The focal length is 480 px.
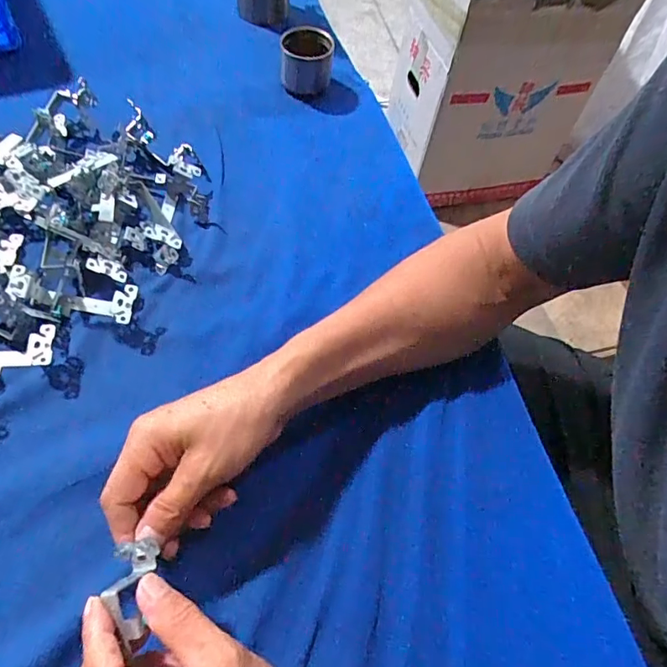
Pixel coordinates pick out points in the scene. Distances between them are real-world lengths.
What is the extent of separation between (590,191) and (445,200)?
1.024 metres

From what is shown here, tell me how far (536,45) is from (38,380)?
1.070 metres

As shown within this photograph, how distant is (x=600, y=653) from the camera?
36.2 cm

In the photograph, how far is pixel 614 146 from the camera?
29.5 centimetres

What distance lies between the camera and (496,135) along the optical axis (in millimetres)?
1189

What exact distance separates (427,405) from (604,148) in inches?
8.50

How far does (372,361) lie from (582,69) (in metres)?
1.051

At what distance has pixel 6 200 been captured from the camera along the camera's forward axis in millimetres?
423

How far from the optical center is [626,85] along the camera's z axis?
1324 millimetres

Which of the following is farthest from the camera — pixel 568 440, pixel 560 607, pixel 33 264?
pixel 568 440

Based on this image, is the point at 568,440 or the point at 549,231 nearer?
the point at 549,231

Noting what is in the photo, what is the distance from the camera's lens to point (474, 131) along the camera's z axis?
3.799ft

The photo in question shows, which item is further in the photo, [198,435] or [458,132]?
[458,132]

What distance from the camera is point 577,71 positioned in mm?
1080

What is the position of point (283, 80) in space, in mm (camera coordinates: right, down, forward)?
(-61, -305, 583)

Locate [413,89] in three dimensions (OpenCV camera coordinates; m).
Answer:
(0.191, -0.590, 1.190)

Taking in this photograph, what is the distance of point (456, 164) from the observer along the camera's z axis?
1.219 metres

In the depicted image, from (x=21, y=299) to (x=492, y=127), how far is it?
1.096m

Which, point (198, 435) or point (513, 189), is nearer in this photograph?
point (198, 435)

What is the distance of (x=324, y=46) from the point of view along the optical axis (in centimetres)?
55.9

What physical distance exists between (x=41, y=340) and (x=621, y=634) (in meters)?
0.486

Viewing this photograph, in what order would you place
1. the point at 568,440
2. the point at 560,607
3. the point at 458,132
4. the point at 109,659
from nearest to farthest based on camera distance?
the point at 109,659 → the point at 560,607 → the point at 568,440 → the point at 458,132

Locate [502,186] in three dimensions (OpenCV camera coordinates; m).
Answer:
(0.454, -0.395, 1.338)
